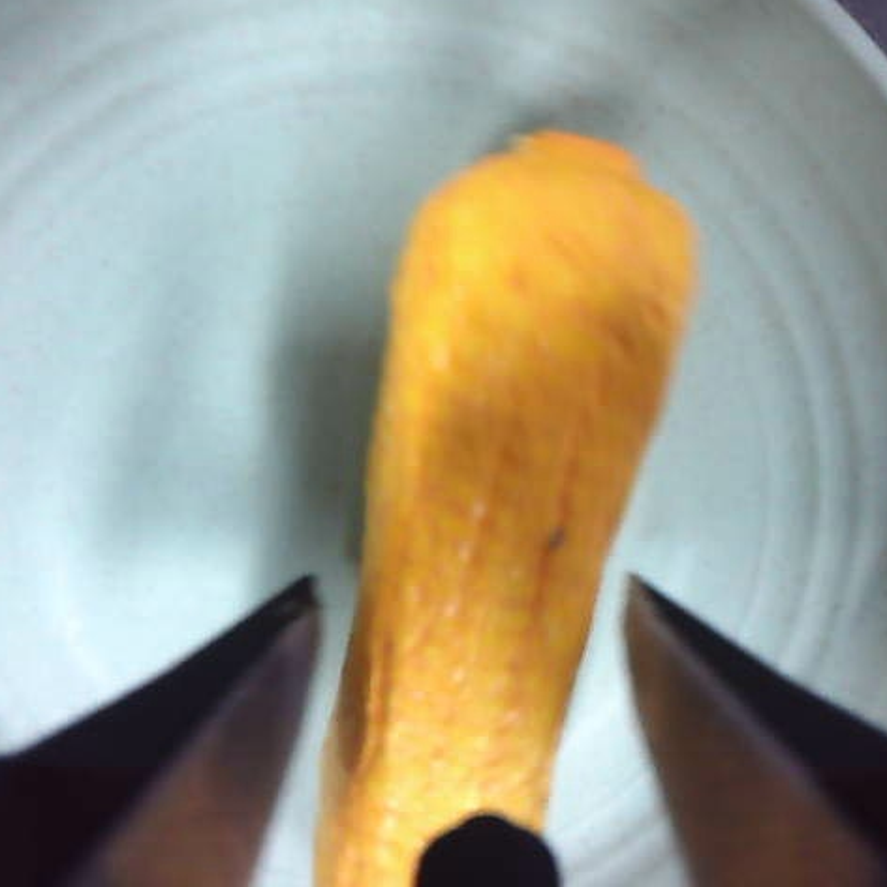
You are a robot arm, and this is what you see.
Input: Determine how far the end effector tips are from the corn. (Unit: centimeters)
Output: 2.9 centimetres
